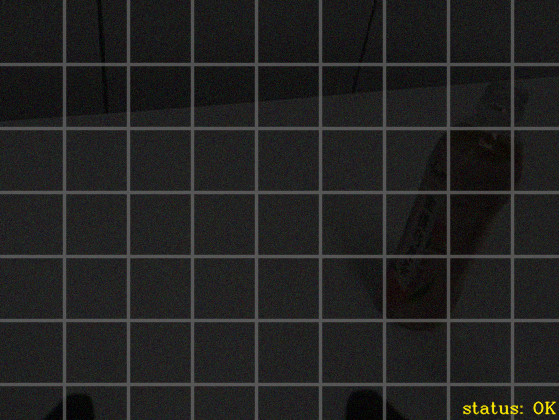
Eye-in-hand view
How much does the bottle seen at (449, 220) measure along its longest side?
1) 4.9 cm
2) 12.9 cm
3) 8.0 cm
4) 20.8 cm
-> 4
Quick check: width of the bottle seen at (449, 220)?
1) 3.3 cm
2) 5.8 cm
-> 2
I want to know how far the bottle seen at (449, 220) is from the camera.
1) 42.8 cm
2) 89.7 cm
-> 1
